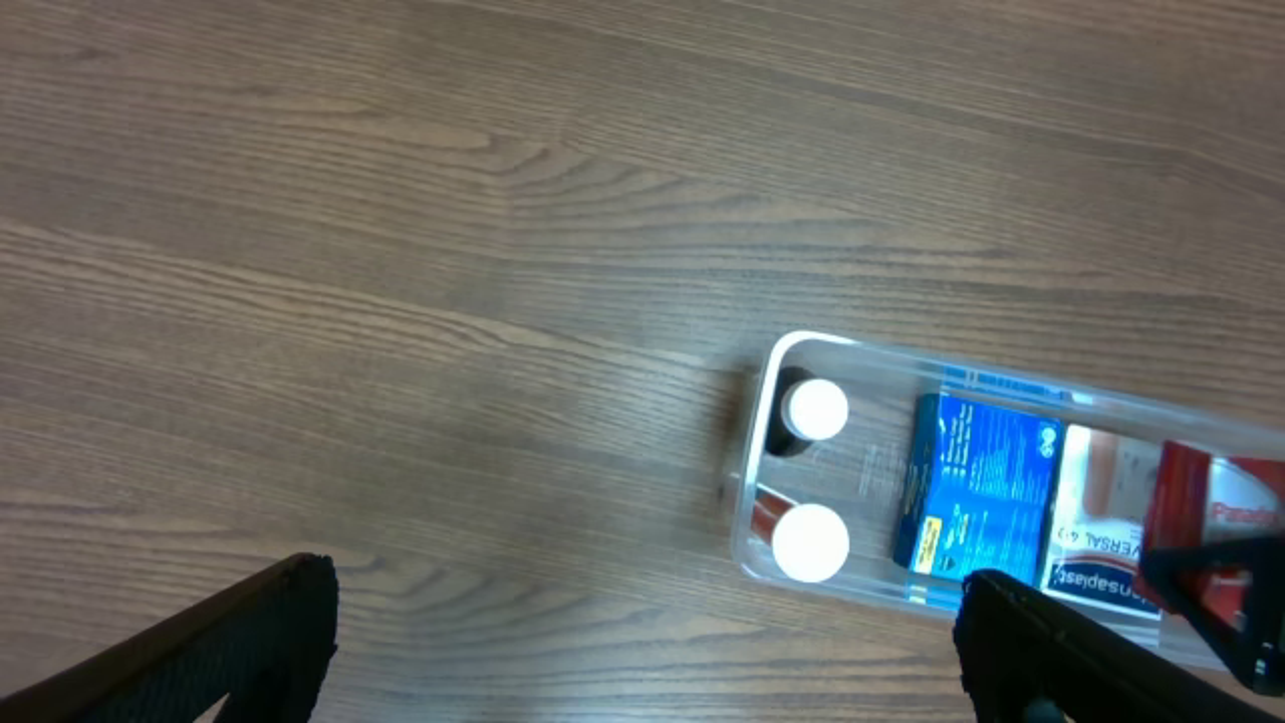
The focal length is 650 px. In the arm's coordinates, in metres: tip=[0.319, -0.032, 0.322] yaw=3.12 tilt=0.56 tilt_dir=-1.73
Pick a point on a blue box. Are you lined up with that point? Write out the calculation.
Blue box: at (984, 448)
Going straight down, the gripper lands at: (596, 464)
Offset right in the image ≈ 0.242 m
Offset up in the image ≈ 0.013 m
Image right, in the arm's axes = (cos(yaw), sin(yaw)) = (cos(3.12), sin(3.12)) = (-1.000, 0.022)
Image up, in the arm's axes = (-sin(yaw), cos(yaw)) = (-0.022, -1.000)
Move = offset right × image right + offset up × image up = 0.242 × (-1.000, 0.022) + 0.013 × (-0.022, -1.000) = (-0.242, -0.008) m
Target = tip + move = (0.319, -0.032) + (-0.242, -0.008) = (0.077, -0.040) m
Distance to move = √((-0.242)² + (-0.008)²) = 0.242 m
Lined up (within 0.02 m)? 0.242 ≥ 0.02, so no
